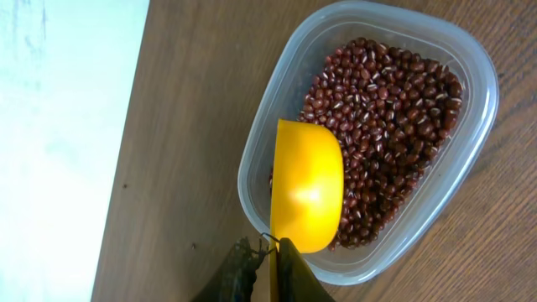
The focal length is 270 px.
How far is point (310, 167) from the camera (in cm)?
11.0
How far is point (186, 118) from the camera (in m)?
0.352
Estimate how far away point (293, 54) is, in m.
0.171
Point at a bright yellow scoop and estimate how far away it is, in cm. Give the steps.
Pixel: (308, 160)
Endpoints: (273, 184), (342, 190)
Span in the image = √((342 − 273)² + (190 − 184)²) = 69 px
Real span ≈ 2.9 cm
Depth = focal length × real span ÷ span in the image = 270 × 2.9 ÷ 69 = 11.3 cm
